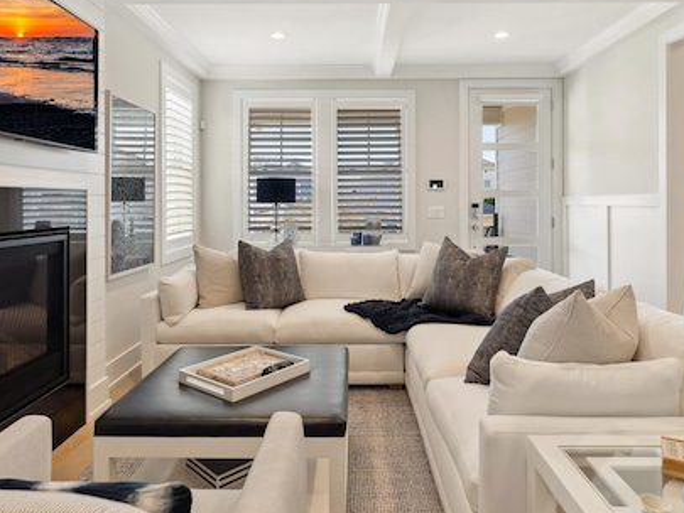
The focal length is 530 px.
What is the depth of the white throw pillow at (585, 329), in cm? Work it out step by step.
Endpoints: (519, 347), (639, 338)
Real size ≈ 39.5 cm
Size in pixels = √((639 - 519)² + (347 - 338)²) = 120 px
Distance from the camera = focal length × real size / size in pixels = 530 × 39.5 / 120 = 174.5 cm
